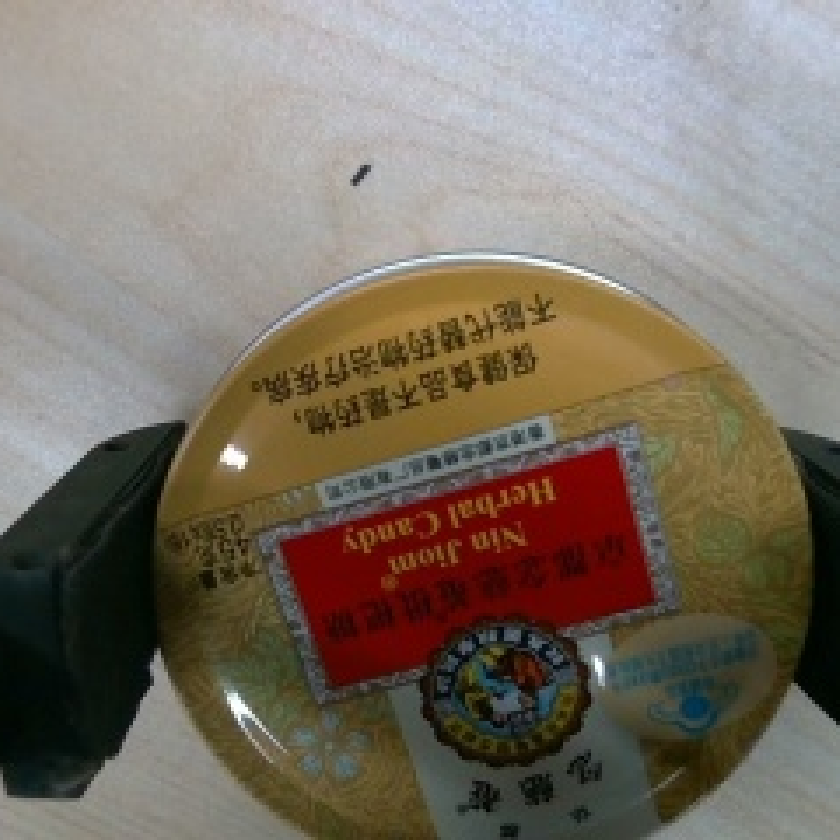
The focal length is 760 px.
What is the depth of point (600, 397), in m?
0.066
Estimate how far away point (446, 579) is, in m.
0.070
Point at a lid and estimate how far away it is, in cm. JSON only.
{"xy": [484, 572], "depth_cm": 7.0}
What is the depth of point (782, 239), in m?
0.095
